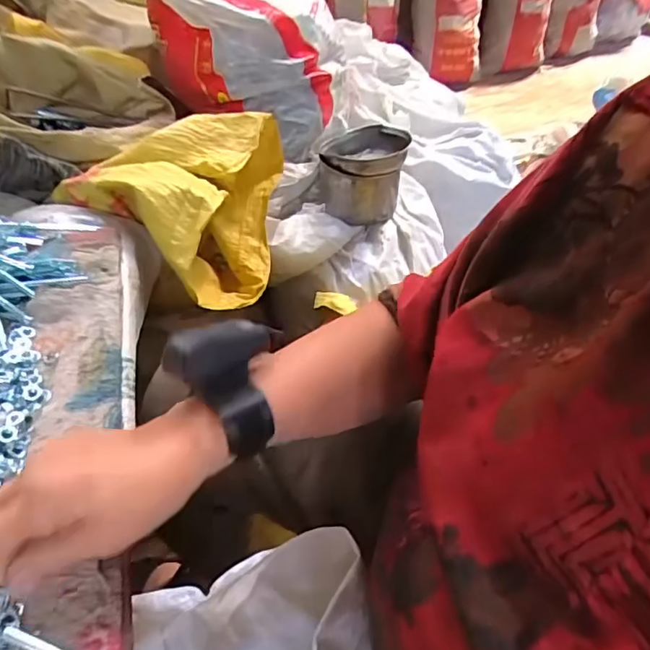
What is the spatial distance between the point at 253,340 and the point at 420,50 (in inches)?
103.42

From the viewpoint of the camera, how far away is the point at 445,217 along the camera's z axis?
128.4 centimetres

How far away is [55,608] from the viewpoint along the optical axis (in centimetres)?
32.6

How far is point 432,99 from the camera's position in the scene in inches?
54.21

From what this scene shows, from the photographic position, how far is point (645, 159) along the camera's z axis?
0.229 metres

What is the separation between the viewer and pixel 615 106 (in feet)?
0.808

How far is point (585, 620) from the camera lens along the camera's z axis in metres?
0.219

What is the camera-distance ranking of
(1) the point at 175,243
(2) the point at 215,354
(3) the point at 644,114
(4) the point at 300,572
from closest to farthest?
(3) the point at 644,114 < (2) the point at 215,354 < (4) the point at 300,572 < (1) the point at 175,243

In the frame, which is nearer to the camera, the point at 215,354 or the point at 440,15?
the point at 215,354

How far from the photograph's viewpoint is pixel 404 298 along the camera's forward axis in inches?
15.11

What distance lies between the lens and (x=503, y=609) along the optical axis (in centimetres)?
24.7

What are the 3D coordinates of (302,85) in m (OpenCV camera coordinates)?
(-0.038, -0.405, 0.900)

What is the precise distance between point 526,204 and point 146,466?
0.259 metres

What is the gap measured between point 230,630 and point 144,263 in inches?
15.79

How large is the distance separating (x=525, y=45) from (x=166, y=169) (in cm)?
239.3

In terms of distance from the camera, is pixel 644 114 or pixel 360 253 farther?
pixel 360 253

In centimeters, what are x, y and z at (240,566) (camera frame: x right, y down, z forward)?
(-6.7, 19.2, 42.1)

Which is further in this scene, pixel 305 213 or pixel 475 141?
pixel 475 141

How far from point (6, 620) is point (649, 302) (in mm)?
384

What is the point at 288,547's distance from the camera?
1.375ft

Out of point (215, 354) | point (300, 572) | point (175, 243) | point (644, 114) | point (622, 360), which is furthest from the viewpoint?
point (175, 243)

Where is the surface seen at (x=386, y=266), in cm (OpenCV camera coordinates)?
(9.9, -9.3, 85.2)

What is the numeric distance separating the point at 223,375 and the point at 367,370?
0.107m
